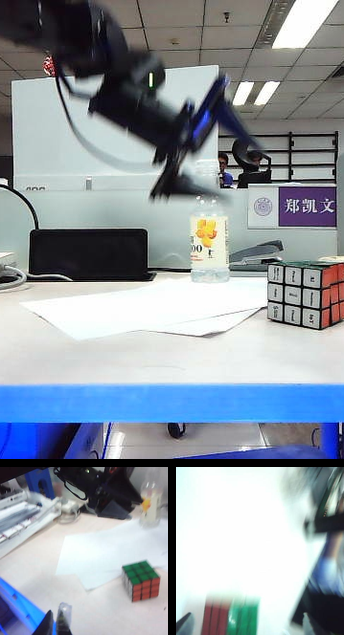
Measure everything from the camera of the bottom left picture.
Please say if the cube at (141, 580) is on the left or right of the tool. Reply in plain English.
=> From the hand's current position, the cube at (141, 580) is to the right.
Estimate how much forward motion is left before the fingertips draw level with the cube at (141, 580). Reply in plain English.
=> The forward offset of the cube at (141, 580) from the gripper's fingertips along the gripper's pointing direction is 7 inches.
